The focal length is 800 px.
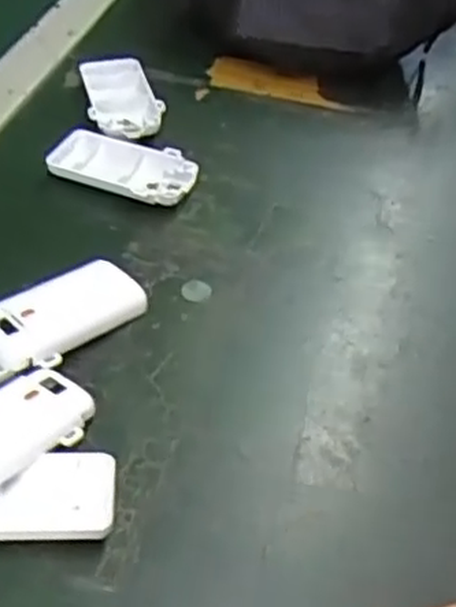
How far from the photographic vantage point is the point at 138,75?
619 millimetres

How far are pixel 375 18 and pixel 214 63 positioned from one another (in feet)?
0.431

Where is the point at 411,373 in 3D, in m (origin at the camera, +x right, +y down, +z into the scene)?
(0.099, 0.038, 0.437)

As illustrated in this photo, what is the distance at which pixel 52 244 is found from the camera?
1.604 feet

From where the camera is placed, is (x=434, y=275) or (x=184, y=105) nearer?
(x=434, y=275)

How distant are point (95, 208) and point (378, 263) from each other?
18.5 cm

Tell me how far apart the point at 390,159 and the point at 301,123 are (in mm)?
77

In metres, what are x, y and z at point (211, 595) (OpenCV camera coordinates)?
(-0.007, 0.125, 0.338)

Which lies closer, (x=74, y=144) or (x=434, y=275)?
(x=434, y=275)

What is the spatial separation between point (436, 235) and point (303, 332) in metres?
0.127

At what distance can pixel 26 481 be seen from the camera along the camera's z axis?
0.357 m

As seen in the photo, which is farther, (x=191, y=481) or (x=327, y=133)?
(x=327, y=133)

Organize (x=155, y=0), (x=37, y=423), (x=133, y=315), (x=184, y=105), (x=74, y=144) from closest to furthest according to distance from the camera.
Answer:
(x=37, y=423) < (x=133, y=315) < (x=74, y=144) < (x=184, y=105) < (x=155, y=0)

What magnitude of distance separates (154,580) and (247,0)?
0.456 m

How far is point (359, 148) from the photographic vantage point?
582 mm

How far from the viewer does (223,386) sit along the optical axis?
417 millimetres

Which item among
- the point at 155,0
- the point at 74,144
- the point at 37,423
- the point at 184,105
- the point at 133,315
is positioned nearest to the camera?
the point at 37,423

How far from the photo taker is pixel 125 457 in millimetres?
381

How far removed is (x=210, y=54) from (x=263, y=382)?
1.145 feet

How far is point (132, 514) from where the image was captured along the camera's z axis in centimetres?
36.0

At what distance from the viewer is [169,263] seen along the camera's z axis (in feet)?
1.581

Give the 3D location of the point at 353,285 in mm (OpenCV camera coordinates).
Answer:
(75, -11, 481)

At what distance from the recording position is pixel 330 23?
2.003 ft
